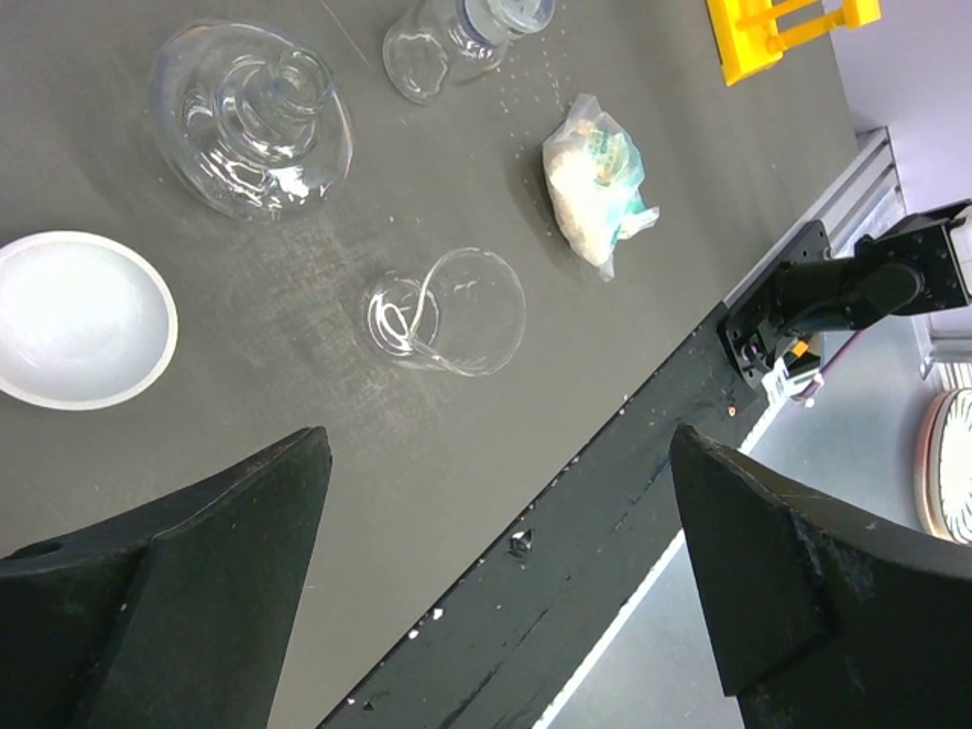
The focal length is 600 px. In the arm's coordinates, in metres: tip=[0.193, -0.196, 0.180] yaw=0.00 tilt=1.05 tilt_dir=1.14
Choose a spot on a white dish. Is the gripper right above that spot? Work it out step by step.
White dish: pixel (88, 322)
Going straight down, the gripper lands at: (295, 416)
Offset right in the picture ~ -0.084 m
Offset up in the picture ~ 0.039 m
Picture right, in the arm's axes = (cos(yaw), sin(yaw)) = (cos(0.00), sin(0.00)) = (1.000, 0.000)
Picture up, in the arm's axes = (-sin(yaw), cos(yaw)) = (0.000, 1.000)
Move = offset right * picture right + offset up * picture up = -0.084 * (1.000, 0.000) + 0.039 * (0.000, 1.000) = (-0.084, 0.039) m
Target = tip + move = (0.193, -0.196) + (-0.084, 0.039) = (0.109, -0.157) m
Distance to move = sqrt((-0.084)**2 + 0.039**2) = 0.093 m
Lined up (within 0.02 m)? 0.093 >= 0.02, so no
